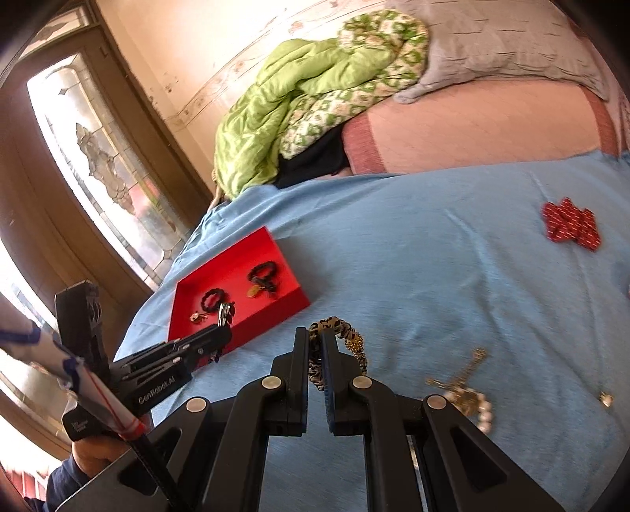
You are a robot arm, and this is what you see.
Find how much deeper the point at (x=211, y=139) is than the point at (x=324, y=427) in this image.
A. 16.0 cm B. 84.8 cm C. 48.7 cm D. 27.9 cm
B. 84.8 cm
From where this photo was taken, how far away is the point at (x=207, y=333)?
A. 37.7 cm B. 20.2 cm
B. 20.2 cm
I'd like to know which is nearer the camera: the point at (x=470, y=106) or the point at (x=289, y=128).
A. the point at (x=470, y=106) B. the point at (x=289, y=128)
A. the point at (x=470, y=106)
